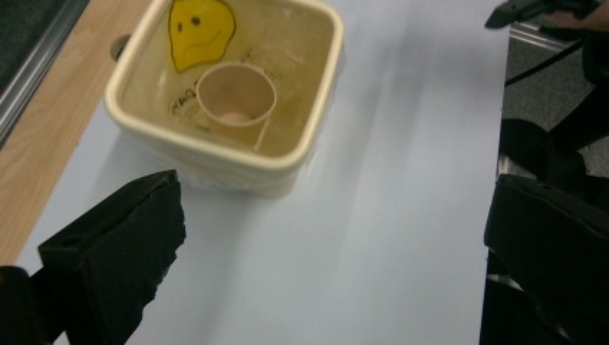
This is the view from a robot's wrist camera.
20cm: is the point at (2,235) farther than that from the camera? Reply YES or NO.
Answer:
YES.
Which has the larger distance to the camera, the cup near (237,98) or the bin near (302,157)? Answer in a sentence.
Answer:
I think the cup.
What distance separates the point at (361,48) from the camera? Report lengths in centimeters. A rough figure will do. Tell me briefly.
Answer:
Around 43cm.
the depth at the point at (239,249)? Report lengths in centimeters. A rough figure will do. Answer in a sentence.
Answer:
I'd estimate 35cm.
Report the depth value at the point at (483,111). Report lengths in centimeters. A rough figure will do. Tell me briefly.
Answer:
Around 41cm.
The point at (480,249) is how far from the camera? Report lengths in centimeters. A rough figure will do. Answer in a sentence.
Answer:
The depth is 36cm.
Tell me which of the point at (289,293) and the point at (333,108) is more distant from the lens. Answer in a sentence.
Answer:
It's the point at (333,108).
